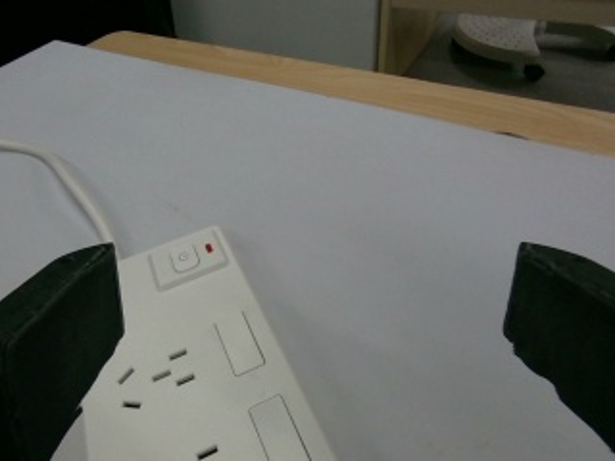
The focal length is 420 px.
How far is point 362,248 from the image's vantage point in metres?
0.247

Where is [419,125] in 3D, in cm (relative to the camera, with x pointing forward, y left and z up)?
(33.1, -8.7, 8.1)

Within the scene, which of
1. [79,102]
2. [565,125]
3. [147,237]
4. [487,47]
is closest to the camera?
[147,237]

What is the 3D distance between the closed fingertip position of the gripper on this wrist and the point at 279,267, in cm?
13.0

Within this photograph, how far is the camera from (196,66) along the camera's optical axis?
0.474m

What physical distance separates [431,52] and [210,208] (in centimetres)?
169.6

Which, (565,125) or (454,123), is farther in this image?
(565,125)

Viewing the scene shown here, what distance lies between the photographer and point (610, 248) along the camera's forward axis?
238mm

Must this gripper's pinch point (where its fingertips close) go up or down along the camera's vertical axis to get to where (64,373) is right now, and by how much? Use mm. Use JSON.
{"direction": "down", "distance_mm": 18}

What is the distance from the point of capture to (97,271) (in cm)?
7.9

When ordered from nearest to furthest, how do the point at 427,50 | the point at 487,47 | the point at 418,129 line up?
the point at 418,129, the point at 487,47, the point at 427,50

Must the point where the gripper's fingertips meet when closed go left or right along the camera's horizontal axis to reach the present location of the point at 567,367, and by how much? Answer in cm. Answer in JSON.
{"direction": "right", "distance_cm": 4.8}

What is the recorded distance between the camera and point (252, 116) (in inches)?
14.03

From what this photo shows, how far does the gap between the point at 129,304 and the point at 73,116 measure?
0.886 feet

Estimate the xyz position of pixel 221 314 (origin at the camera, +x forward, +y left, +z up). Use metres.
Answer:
(0.191, 0.040, -0.039)

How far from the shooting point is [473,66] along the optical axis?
1.618 meters

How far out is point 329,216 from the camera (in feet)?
0.877

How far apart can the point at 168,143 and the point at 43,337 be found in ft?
0.975

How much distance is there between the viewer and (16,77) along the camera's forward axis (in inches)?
17.81

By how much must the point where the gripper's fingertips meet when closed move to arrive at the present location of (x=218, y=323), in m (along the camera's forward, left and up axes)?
(0.074, 0.041, -0.036)

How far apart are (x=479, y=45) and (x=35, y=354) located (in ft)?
5.879

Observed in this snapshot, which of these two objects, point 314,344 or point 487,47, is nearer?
point 314,344

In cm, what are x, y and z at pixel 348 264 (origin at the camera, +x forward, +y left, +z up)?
(23.9, -2.3, -1.9)

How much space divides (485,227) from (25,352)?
244mm

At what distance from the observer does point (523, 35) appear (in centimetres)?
156.4

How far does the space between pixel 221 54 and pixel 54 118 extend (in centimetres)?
20.8

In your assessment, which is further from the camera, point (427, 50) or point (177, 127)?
point (427, 50)
